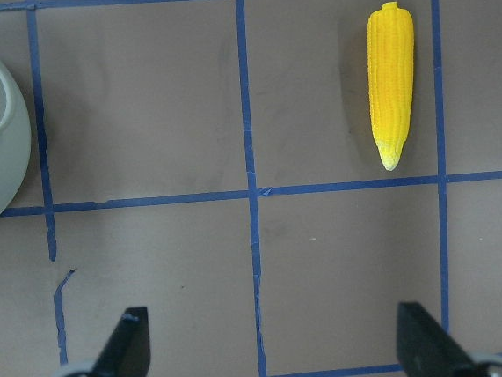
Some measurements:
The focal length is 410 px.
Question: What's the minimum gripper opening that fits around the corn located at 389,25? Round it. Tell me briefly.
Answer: 0.05 metres, roughly.

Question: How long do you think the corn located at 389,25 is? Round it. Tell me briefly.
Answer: Estimated 0.19 metres.

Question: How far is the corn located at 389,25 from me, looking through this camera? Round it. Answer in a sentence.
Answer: The camera is 0.44 metres from the corn located at 389,25.

